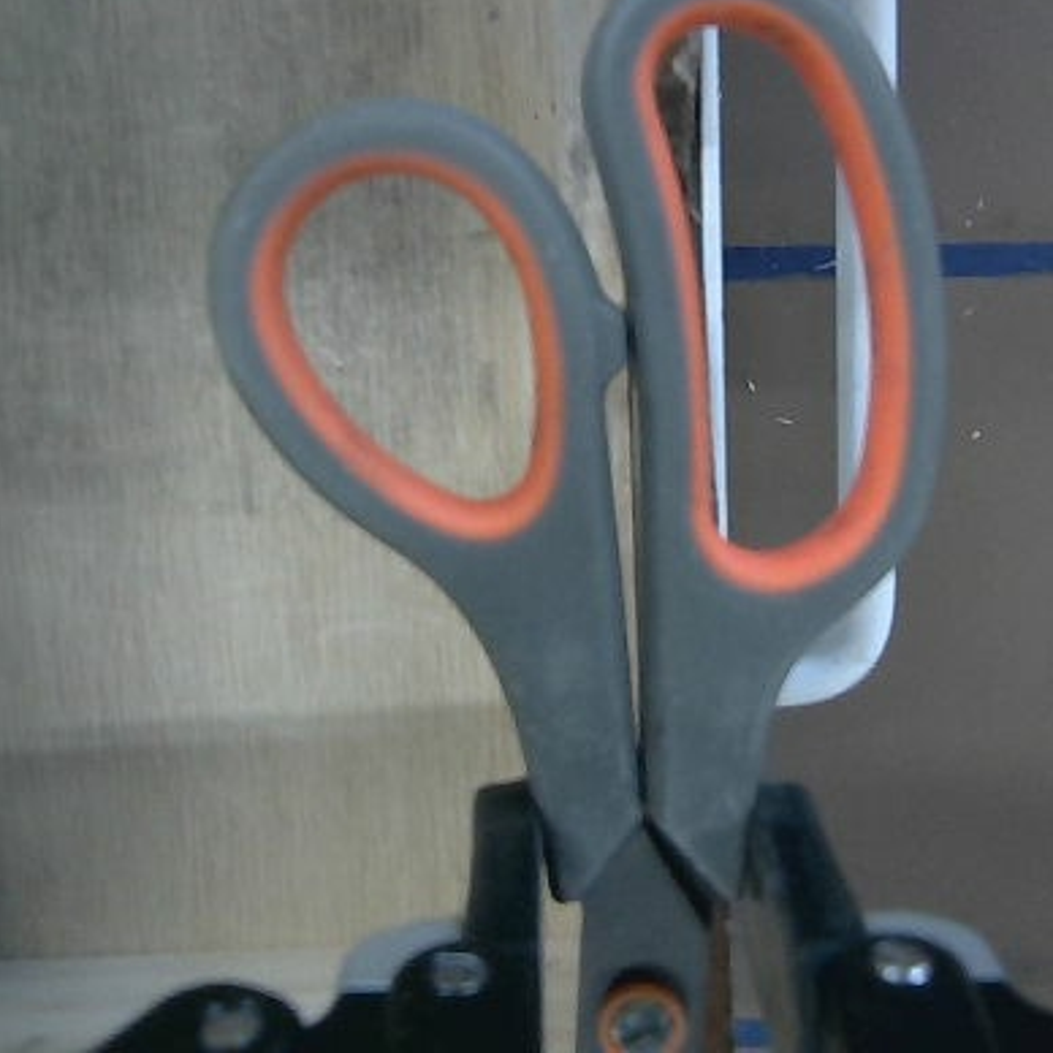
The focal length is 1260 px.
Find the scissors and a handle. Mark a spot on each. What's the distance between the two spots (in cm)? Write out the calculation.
Scissors: at (641, 788), depth ≈ 14.8 cm
Handle: at (709, 674), depth ≈ 14.2 cm
Difference in the image plane ≈ 1.6 cm
Depth difference = 14.8 − 14.2 = 0.6 cm
Straight-line distance = √(difference in the image plane² + depth difference²) = √(1.6² + 0.6²) = 1.7 cm
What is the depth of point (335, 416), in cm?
14.1
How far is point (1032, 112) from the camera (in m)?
0.357
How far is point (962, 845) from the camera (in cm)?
39.1
